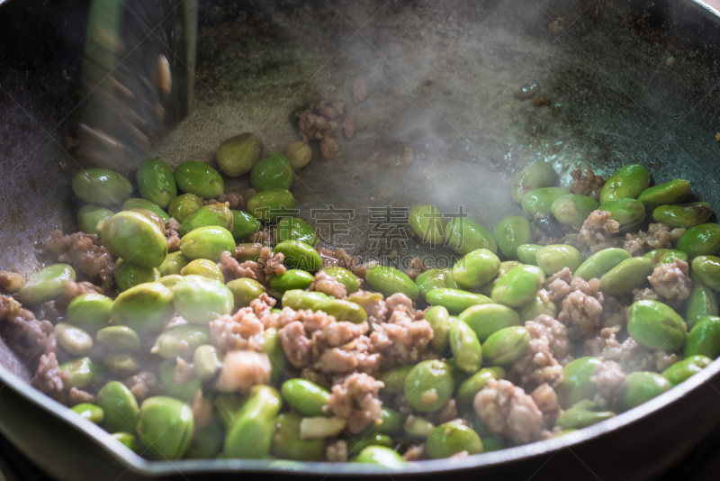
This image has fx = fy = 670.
1. Tell me the distance from the viewpoint to pixel (145, 319). Use cm.
about 26.5 cm
2. What depth does the camera see the green pea-like bean seen at (254, 424) at (cm)?
about 23.0 cm
3. Pixel (40, 13) vs pixel (202, 412), which is nearer the lens?
pixel (202, 412)
